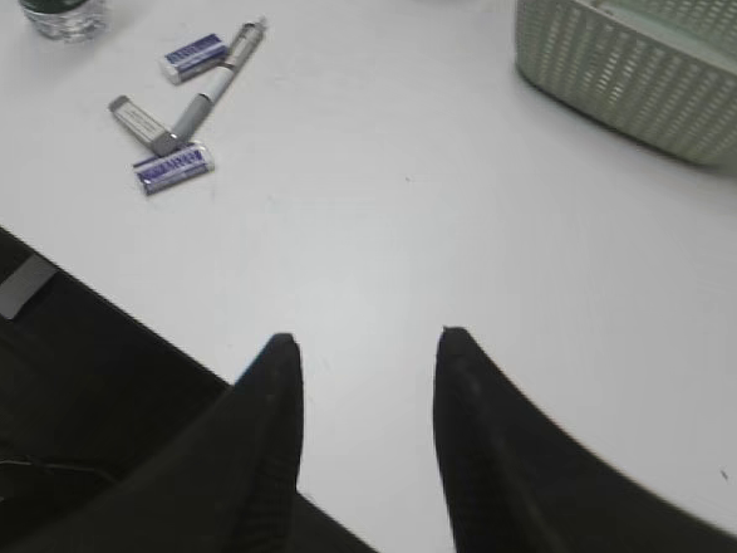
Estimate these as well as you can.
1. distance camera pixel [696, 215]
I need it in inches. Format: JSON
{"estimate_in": 16.0}
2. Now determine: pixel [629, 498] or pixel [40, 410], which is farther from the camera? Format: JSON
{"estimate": "pixel [40, 410]"}
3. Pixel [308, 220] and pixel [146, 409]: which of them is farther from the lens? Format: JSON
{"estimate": "pixel [146, 409]"}
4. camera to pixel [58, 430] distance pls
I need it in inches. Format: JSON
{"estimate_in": 39.2}
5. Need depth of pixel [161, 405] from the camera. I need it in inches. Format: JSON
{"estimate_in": 39.8}
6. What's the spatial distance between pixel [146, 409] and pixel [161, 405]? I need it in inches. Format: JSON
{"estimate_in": 0.9}
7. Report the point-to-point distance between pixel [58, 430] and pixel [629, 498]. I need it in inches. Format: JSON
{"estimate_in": 42.6}
